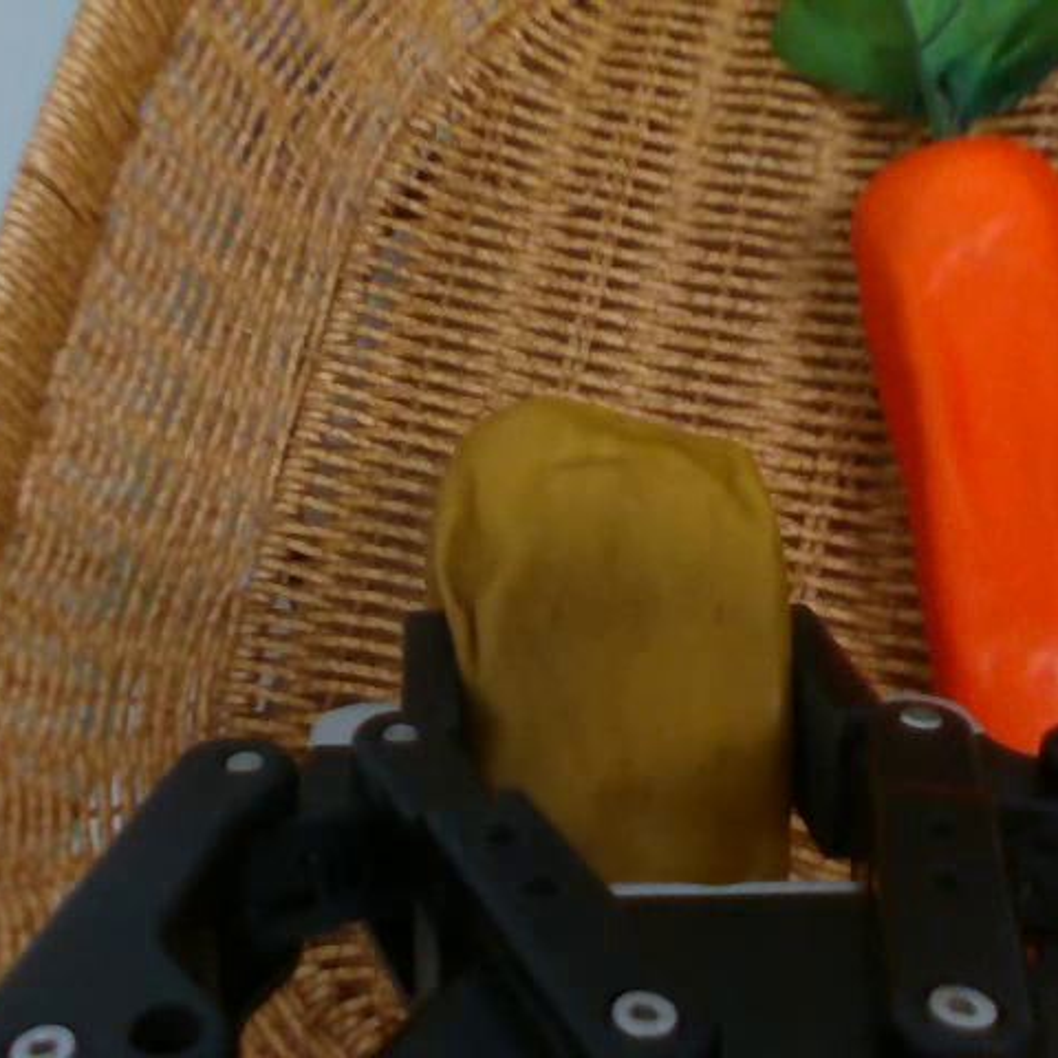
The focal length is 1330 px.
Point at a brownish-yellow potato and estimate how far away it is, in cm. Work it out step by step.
Position in the image: (613, 640)
Endpoints: (455, 640), (790, 640)
Size in the image = 790 - 455 = 335 px
Real size: about 4.3 cm
Distance = focal length * real size / size in the image = 1330 * 4.3 / 335 = 17.1 cm
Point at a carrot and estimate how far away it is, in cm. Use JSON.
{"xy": [977, 441], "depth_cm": 23.6}
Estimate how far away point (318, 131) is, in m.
0.318
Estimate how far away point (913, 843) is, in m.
0.117
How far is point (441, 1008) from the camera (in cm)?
10.6
